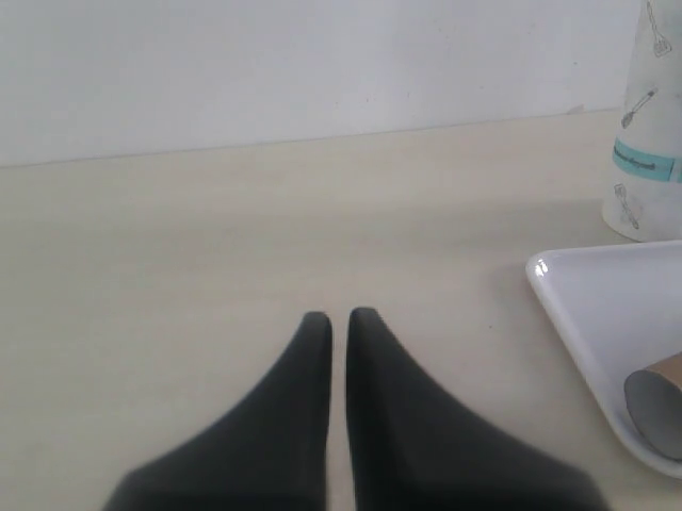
Operator: From the tips of the fingers, how far forward along the approach axis is the roll at (x=650, y=129)?
Robot: Along where the gripper points, the separation between its tips and the roll at (x=650, y=129) is 29.9 cm.
Operator: Sideways adjustment for the roll at (x=650, y=129)?
Robot: The arm's lateral step to align the jaws with the roll at (x=650, y=129) is 23.2 cm to the right.
